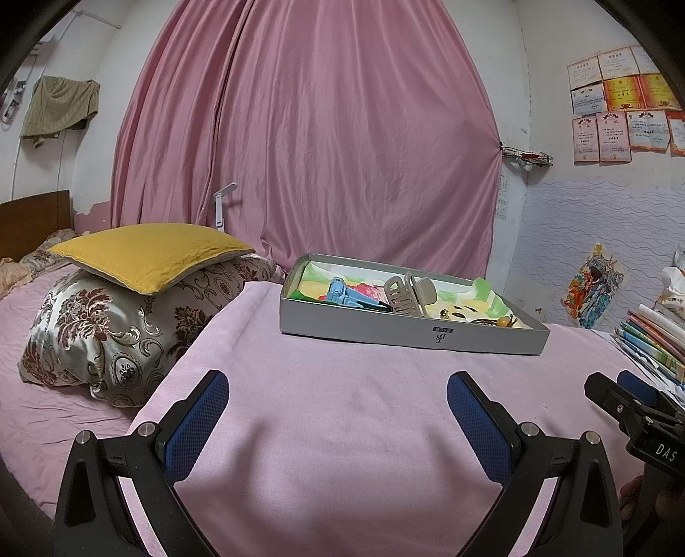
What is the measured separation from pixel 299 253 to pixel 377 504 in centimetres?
137.8

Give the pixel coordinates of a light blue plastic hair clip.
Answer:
(346, 295)

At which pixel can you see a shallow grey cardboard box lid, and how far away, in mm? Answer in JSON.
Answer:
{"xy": [410, 336], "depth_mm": 257}

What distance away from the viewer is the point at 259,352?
8.63 inches

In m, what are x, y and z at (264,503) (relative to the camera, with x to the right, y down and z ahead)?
(-0.035, 0.098, 0.095)

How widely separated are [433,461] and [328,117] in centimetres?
145.8

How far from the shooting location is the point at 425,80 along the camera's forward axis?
1.008 metres

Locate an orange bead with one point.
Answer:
(503, 320)

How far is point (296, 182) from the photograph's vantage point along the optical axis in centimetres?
128.0

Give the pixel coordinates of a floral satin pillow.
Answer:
(99, 338)

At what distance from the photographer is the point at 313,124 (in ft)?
3.821

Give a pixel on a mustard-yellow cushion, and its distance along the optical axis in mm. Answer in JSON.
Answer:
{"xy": [150, 253], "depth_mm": 429}

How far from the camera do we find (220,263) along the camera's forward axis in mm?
767

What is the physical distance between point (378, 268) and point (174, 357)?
45.4 cm

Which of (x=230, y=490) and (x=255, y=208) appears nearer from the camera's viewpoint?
(x=230, y=490)

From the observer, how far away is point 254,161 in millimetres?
1237

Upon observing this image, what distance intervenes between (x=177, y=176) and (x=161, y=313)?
47.16 inches

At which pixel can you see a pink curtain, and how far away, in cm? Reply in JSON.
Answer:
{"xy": [308, 142], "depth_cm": 120.1}

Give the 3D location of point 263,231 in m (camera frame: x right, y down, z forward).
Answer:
(-0.410, -0.366, 1.371)

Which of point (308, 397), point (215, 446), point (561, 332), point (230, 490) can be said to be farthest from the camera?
point (561, 332)

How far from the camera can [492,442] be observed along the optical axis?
0.067m

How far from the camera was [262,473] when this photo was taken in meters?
0.112
